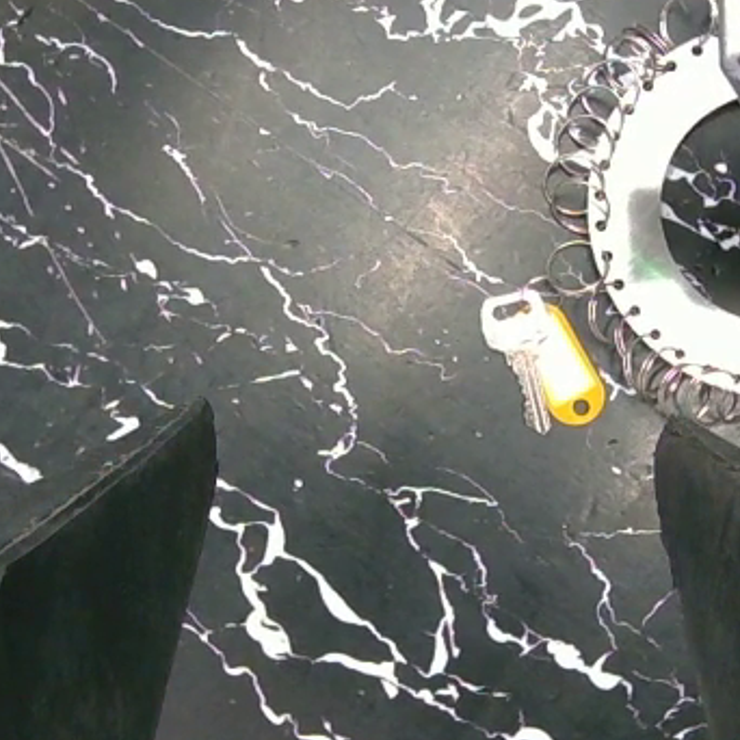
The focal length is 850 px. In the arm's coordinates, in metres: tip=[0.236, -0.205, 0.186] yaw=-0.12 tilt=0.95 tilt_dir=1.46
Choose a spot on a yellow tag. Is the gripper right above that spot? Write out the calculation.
Yellow tag: at (572, 388)
Spot straight below the gripper: (438, 408)
Error right in the picture: about 0.050 m
Error up in the picture: about 0.008 m
Picture right, in the arm's axes = (cos(yaw), sin(yaw)) = (cos(-0.12), sin(-0.12)) = (0.993, -0.120)
Picture up, in the arm's axes = (-sin(yaw), cos(yaw)) = (0.120, 0.993)
Move = error right * picture right + error up * picture up = 0.050 * (0.993, -0.120) + 0.008 * (0.120, 0.993) = (0.051, 0.002) m
Goal = tip + move = (0.236, -0.205) + (0.051, 0.002) = (0.287, -0.203) m
Distance to move = sqrt(0.051^2 + 0.002^2) = 0.051 m
Lined up (within 0.02 m)? 0.051 >= 0.02, so no
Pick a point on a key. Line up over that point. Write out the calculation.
Key: at (516, 319)
Spot straight below the gripper: (438, 408)
Error right in the picture: about 0.029 m
Error up in the picture: about 0.034 m
Picture right, in the arm's axes = (cos(yaw), sin(yaw)) = (cos(-0.12), sin(-0.12)) = (0.993, -0.120)
Picture up, in the arm's axes = (-sin(yaw), cos(yaw)) = (0.120, 0.993)
Move = error right * picture right + error up * picture up = 0.029 * (0.993, -0.120) + 0.034 * (0.120, 0.993) = (0.033, 0.030) m
Goal = tip + move = (0.236, -0.205) + (0.033, 0.030) = (0.269, -0.175) m
Distance to move = sqrt(0.033^2 + 0.030^2) = 0.045 m
Lined up before moving (within 0.02 m)? 0.045 >= 0.02, so no
